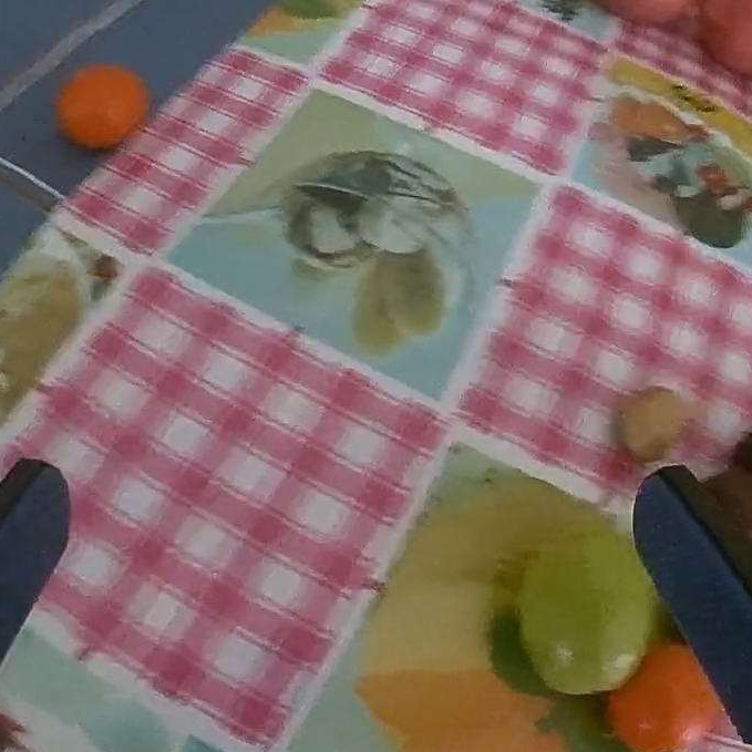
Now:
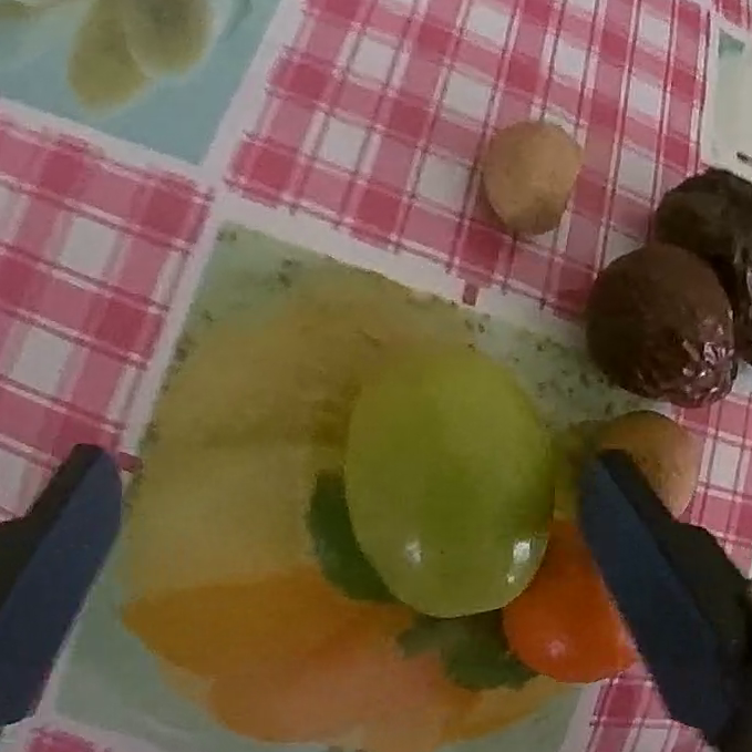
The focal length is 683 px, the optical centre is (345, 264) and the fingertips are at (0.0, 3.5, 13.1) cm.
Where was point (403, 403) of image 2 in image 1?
[562, 556]
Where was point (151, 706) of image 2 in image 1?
[359, 751]
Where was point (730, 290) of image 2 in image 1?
out of view
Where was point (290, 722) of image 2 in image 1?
out of view
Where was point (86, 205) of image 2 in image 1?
[363, 418]
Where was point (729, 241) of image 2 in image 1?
out of view
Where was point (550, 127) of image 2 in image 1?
[666, 391]
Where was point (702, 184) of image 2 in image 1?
out of view
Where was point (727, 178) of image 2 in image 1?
out of view
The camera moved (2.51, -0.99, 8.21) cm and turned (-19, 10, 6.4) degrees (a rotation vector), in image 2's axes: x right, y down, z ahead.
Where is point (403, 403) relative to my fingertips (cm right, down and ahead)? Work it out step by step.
In image 1: (562, 556)
Lens distortion: too large to triangulate
Depth by eye ~ 11.5 cm
Right of the camera = (x - centre x) * depth / focal length = (403 - 345) * 11.5 / 683 = 1.0 cm
Down from the camera = (y - centre y) * depth / focal length = (403 - 264) * 11.5 / 683 = 2.3 cm
Offset = (right, down, depth) - fingertips = (1.0, 2.3, 11.5) - (0.0, 3.5, 13.1) = (1.0, -1.2, -1.6) cm
Between the fingers? maybe
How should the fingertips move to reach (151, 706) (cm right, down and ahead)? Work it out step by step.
In image 1: (359, 751)
Lens distortion: too large to triangulate
Depth by eye ~ 11.6 cm
Right of the camera ~ -4.0 cm
Down from the camera ~ 9.2 cm
Offset = (right, down, depth) - fingertips = (-4.0, 9.2, 11.6) - (0.0, 3.5, 13.1) = (-4.0, 5.7, -1.5) cm
Between the fingers? no
